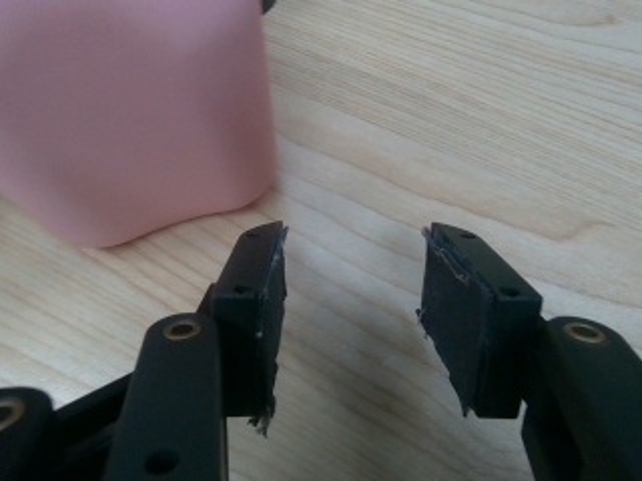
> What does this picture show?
It shows a black two-fingered gripper held open over a pale wooden surface, with a smooth pink object at the upper left.
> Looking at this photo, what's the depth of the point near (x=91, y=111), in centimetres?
around 8.4 cm
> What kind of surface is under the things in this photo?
A light wood-grain surface
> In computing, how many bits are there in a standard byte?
Eight
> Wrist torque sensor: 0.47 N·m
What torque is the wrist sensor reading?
0.47 N·m
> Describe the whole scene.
Two black gripper fingers with worn, ragged pads reach in from the bottom of the view, with an empty gap between them. A smooth pink object with rounded corners is partly visible at the upper left. Everything is above or on a light surface with wood grain.
